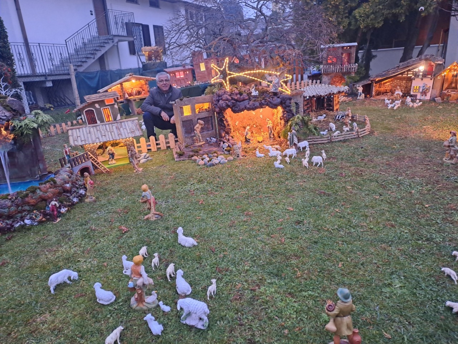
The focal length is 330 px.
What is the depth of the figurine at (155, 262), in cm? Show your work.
Opposite edges: (154, 253), (154, 269)
Real size ≈ 9.4 cm
Size in the image = 269 - 253 = 16 px
Distance = focal length · real size / size in the image = 330 · 9.4 / 16 = 193.9 cm
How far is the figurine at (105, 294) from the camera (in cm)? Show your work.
Opposite edges: (93, 284), (114, 300)
Real size ≈ 12.7 cm
Size in the image = √((114 - 93)² + (300 - 284)²) = 26 px
Distance = focal length · real size / size in the image = 330 · 12.7 / 26 = 161.2 cm
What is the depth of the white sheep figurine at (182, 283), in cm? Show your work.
Opposite edges: (177, 270), (188, 295)
Real size ≈ 13.6 cm
Size in the image = √((188 - 177)² + (295 - 270)²) = 27 px
Distance = focal length · real size / size in the image = 330 · 13.6 / 27 = 166.2 cm
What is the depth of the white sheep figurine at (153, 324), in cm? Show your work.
Opposite edges: (147, 314), (160, 335)
Real size ≈ 11.9 cm
Size in the image = √((160 - 147)² + (335 - 314)²) = 25 px
Distance = focal length · real size / size in the image = 330 · 11.9 / 25 = 157.1 cm
